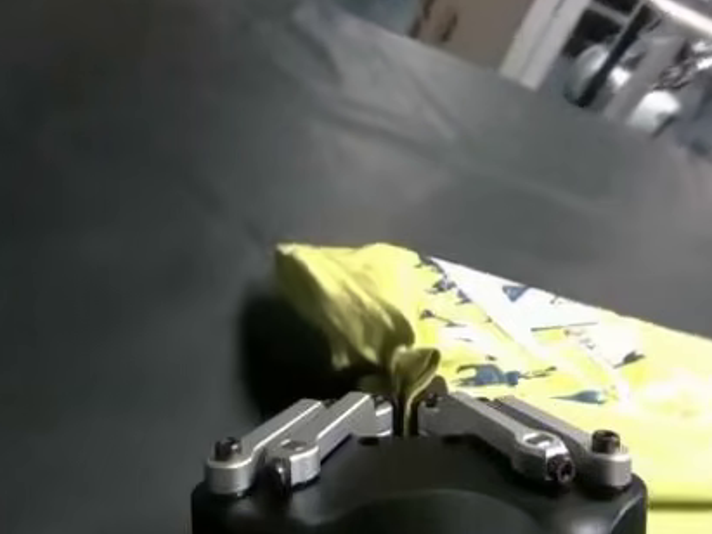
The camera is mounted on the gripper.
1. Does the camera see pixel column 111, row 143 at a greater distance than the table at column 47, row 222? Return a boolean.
True
